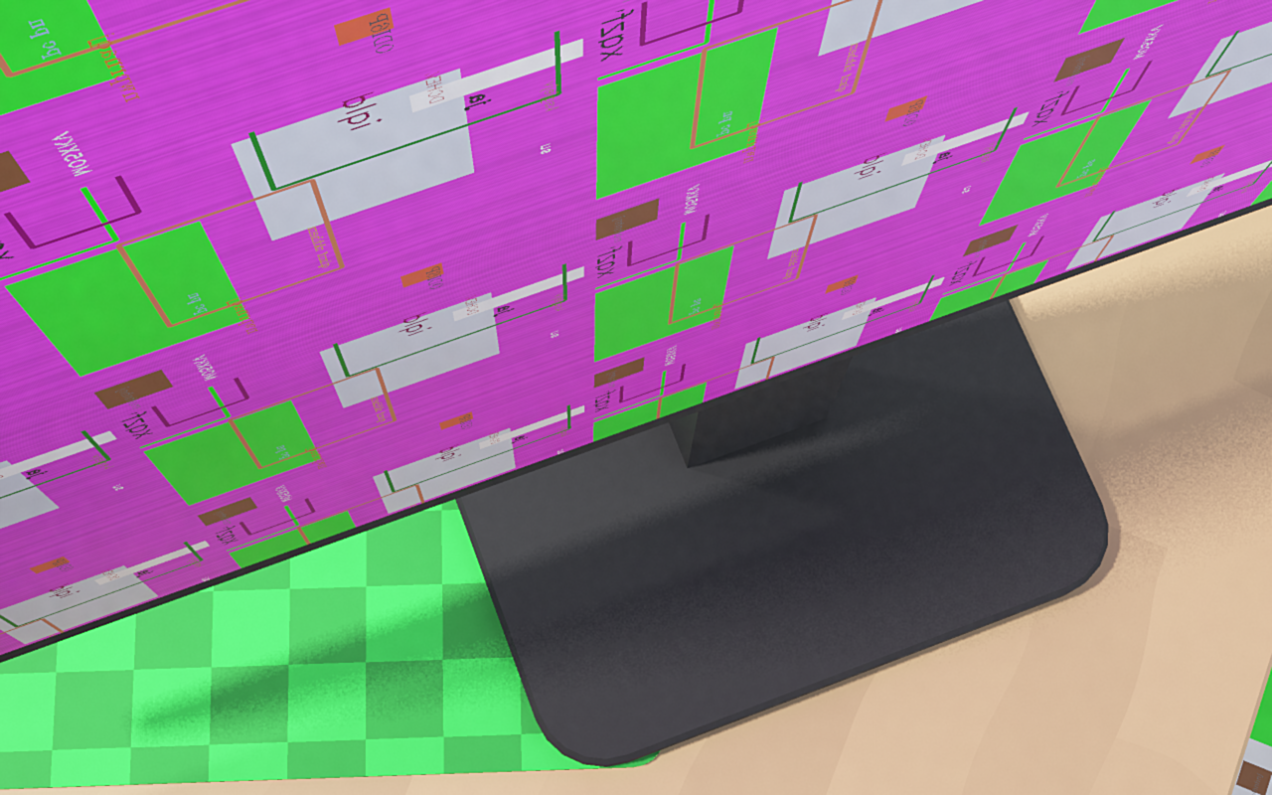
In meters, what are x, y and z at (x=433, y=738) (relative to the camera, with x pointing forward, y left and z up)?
(0.683, 0.071, -0.121)

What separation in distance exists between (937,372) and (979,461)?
37 mm

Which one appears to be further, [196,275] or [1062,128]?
[1062,128]

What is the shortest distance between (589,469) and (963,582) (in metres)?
0.140

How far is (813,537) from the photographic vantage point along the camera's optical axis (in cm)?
69.7

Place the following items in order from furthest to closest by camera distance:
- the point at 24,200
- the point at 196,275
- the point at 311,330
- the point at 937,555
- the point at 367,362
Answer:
the point at 937,555 > the point at 367,362 > the point at 311,330 > the point at 196,275 > the point at 24,200

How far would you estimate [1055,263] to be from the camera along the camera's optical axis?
585 mm

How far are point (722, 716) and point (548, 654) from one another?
65 mm

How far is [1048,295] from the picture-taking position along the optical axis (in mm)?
739

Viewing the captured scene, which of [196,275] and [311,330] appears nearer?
[196,275]

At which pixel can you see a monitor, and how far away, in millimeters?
(580,284), 445 millimeters

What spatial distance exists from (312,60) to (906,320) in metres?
0.312

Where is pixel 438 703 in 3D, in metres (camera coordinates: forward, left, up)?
(0.687, 0.070, -0.108)

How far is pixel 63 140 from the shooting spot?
296 mm

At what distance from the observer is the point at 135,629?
2.270 feet

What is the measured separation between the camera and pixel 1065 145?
481 mm

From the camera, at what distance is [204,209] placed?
1.103ft

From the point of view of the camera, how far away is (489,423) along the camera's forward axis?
52.2 cm
